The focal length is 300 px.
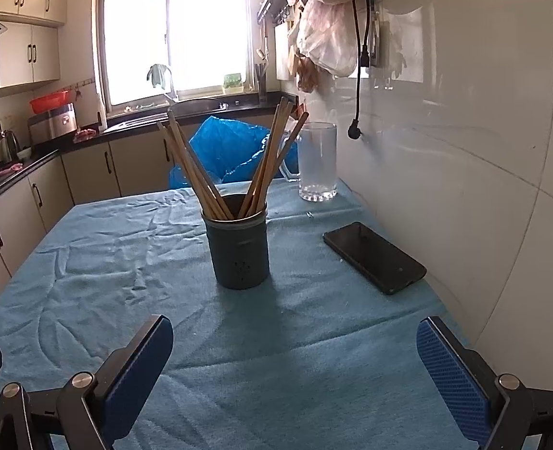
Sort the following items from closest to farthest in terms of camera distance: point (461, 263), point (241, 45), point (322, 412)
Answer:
point (322, 412) < point (461, 263) < point (241, 45)

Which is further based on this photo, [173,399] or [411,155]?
[411,155]

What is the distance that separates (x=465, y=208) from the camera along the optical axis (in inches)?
16.43

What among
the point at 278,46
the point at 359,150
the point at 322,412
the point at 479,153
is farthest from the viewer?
the point at 278,46

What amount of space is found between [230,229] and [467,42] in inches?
17.70

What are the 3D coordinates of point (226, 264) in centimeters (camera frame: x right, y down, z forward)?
(-6.2, 4.8, 36.1)

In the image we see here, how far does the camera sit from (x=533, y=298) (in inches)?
10.87

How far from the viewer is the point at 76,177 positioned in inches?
58.68

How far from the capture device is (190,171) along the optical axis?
35.0 cm

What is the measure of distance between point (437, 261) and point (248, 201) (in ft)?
1.27

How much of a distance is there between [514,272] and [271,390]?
36.0 centimetres

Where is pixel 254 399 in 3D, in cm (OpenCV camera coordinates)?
(-2.2, 15.9, 23.6)

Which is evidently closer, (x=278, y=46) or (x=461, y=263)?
(x=461, y=263)

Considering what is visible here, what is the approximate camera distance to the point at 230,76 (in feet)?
6.38

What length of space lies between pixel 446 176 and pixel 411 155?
12.3 cm

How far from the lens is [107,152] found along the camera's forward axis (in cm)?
147.1

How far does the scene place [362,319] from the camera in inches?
12.50

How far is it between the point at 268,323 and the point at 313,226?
230mm

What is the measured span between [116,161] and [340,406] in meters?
1.70

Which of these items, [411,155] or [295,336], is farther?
[411,155]

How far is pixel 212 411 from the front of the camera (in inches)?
8.85

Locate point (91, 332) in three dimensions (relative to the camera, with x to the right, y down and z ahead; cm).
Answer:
(-23.9, 13.4, 30.6)

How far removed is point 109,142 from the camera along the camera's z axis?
1450 millimetres
